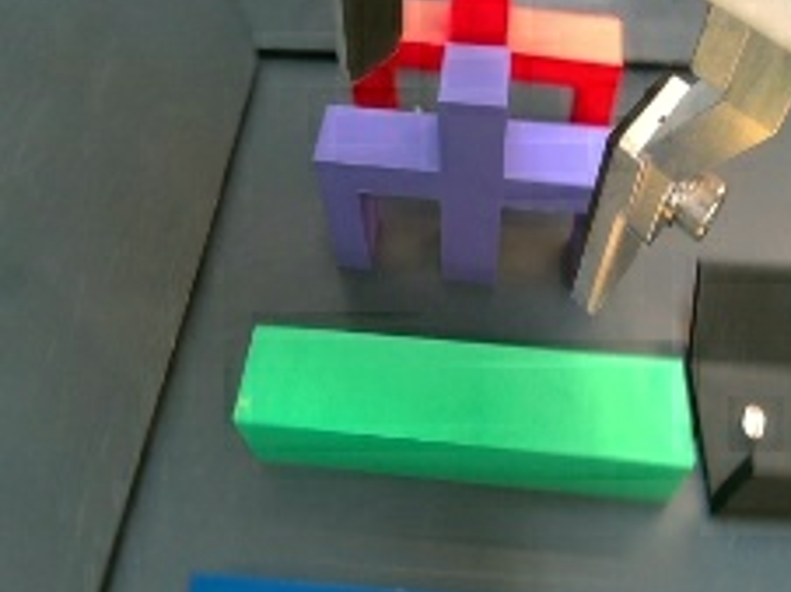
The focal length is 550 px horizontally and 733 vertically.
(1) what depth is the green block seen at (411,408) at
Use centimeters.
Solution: Approx. 24.2 centimeters
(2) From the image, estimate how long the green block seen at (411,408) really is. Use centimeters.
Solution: Approx. 19.8 centimeters
